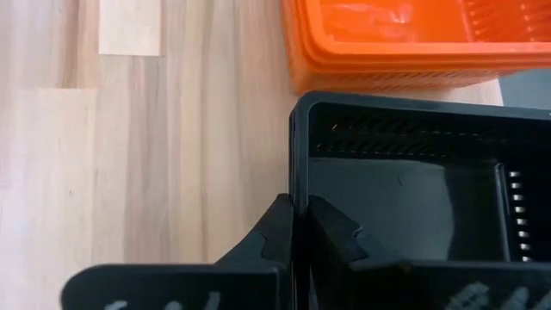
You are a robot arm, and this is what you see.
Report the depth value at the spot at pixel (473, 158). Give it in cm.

18.1 cm

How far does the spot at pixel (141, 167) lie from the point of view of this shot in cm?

19.4 cm

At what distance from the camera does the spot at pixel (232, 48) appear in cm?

22.2 cm

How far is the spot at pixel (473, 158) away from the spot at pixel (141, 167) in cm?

22.2 cm

